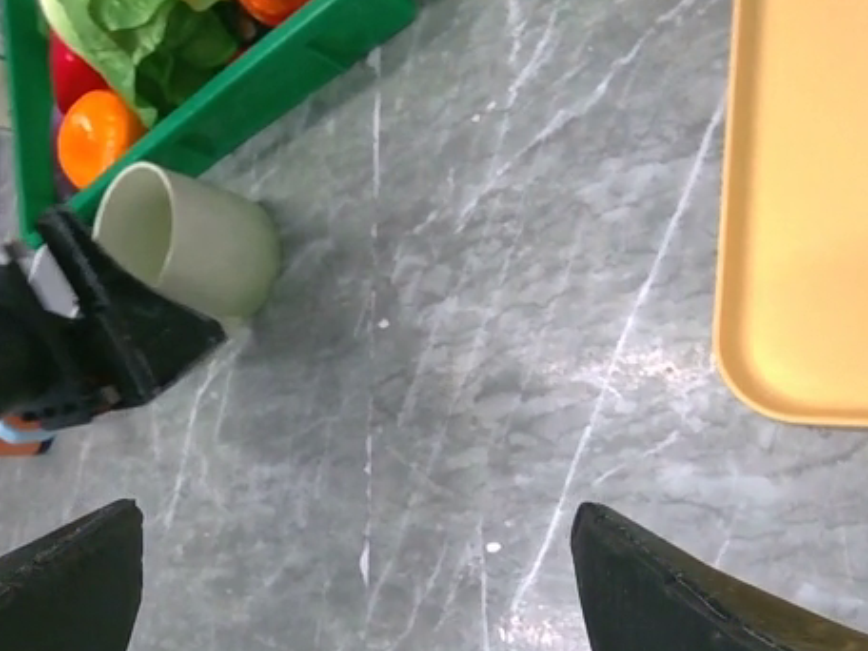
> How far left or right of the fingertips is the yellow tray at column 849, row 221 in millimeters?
right 184 mm
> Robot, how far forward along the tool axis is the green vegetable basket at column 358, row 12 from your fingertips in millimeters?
350 mm
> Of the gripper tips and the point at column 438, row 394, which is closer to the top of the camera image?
the point at column 438, row 394
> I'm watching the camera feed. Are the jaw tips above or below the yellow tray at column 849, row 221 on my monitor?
below
